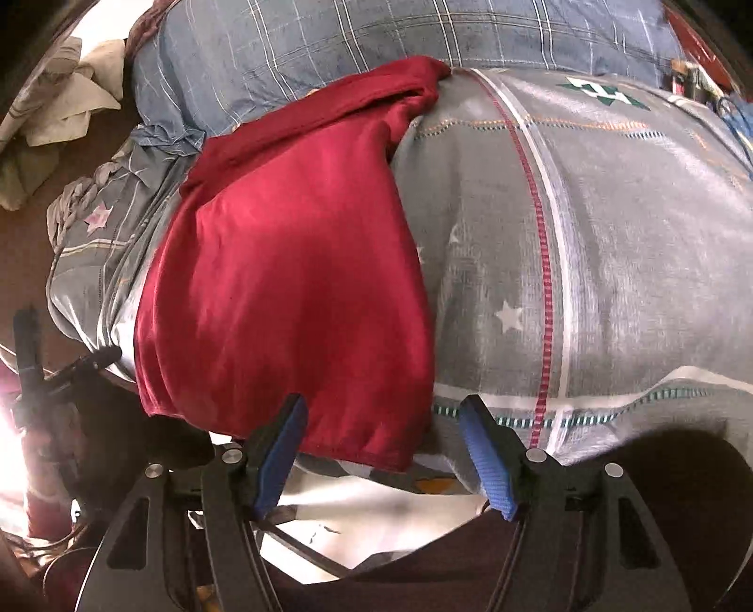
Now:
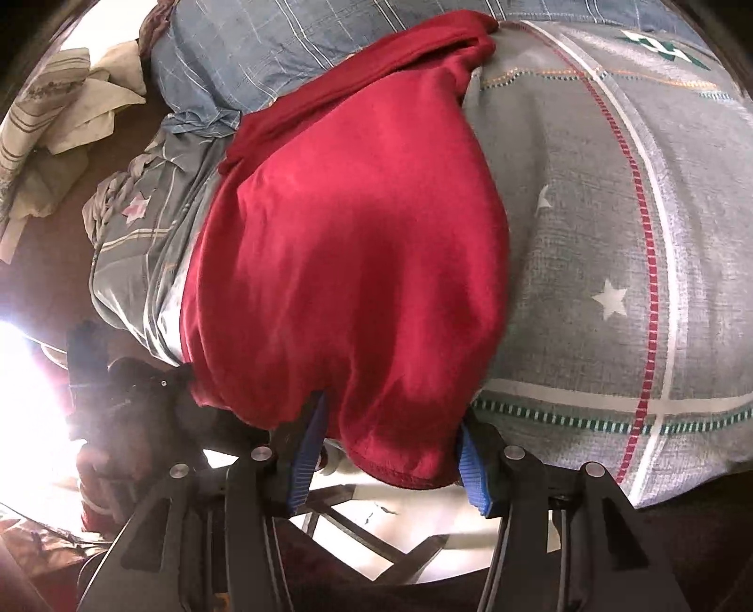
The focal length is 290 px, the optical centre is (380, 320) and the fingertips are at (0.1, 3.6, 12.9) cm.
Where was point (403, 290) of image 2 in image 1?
[339, 315]
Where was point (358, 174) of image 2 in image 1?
[300, 214]
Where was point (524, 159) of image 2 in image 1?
[441, 202]
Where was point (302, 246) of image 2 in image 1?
[252, 274]
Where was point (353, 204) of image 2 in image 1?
[295, 239]
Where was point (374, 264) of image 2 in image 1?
[314, 293]
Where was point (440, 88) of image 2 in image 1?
[375, 139]
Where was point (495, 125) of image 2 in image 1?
[419, 173]
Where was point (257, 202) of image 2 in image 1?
[214, 228]
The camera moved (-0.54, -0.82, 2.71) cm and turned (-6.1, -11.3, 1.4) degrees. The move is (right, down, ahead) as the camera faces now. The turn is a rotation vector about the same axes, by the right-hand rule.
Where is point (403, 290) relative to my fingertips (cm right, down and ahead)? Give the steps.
Match in image 1: (339, 315)
Lens distortion: too large to triangulate
Depth by eye ≈ 11.9 cm
Right of the camera = (x - centre x) * depth / focal length = (403 - 380) * 11.9 / 290 = 0.9 cm
Down from the camera = (y - centre y) * depth / focal length = (290 - 320) * 11.9 / 290 = -1.2 cm
From the fingertips = (right, down, depth) - fingertips = (0.9, -1.2, 11.9) - (0.1, 3.6, 12.9) = (0.8, -4.8, -1.0) cm
If I closed now, would that point be between the fingertips? no
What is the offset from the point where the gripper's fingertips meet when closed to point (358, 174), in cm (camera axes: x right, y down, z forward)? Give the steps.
Match in image 1: (300, 214)
Lens distortion: small
Corrected for the turn = (300, 214) rotated by (6.1, 11.3, -1.4) degrees = (354, 183)
Shift in y = 183 - 174 = 9 px, too small to triangulate
Depth by eye ≈ 13.7 cm
Right of the camera ≈ -1.2 cm
Down from the camera ≈ -7.5 cm
From the fingertips = (right, down, depth) - fingertips = (-1.2, -7.5, 13.7) - (0.1, 3.6, 12.9) = (-1.3, -11.1, 0.8) cm
If I closed now, would that point be between the fingertips? no
